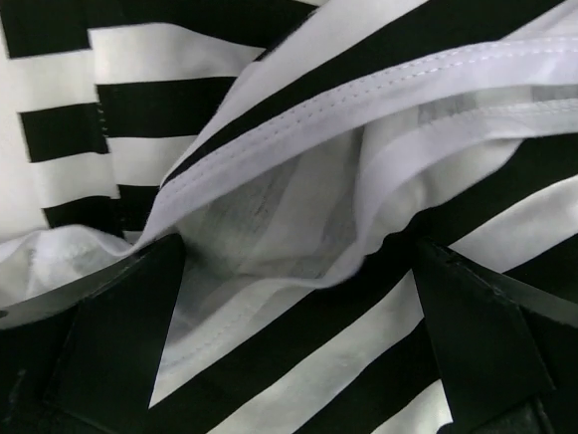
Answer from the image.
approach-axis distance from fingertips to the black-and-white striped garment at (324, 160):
1 centimeter
